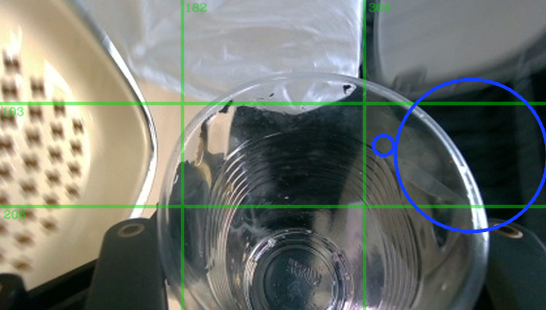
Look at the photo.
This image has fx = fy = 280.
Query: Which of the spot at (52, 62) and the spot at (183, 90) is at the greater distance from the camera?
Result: The spot at (183, 90).
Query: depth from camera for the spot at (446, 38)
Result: 262 millimetres.
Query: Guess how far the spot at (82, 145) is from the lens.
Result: 146 millimetres.
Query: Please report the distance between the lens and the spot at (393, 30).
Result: 301 millimetres.
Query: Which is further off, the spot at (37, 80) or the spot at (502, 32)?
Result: The spot at (502, 32).
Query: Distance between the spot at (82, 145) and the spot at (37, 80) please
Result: 37 millimetres.
